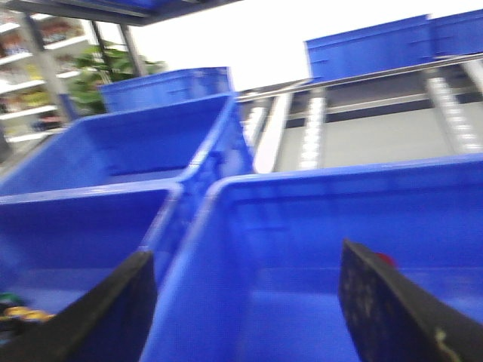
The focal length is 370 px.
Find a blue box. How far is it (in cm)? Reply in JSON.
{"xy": [167, 88], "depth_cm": 163.4}
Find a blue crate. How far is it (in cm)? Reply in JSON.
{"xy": [396, 44], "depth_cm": 134.1}
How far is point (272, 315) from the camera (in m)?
0.486
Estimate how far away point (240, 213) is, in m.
0.502
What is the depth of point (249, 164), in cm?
78.1
